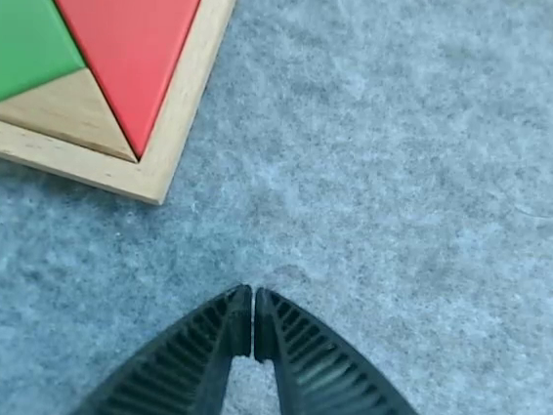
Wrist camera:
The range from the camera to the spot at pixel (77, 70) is 13.7 cm.
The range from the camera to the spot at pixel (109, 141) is 13.5 cm.
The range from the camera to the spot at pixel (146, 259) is 13.8 cm.
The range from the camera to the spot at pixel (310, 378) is 8.9 cm.
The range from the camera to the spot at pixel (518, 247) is 15.6 cm.
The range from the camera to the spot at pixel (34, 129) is 13.4 cm.
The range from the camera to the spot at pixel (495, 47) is 17.4 cm.
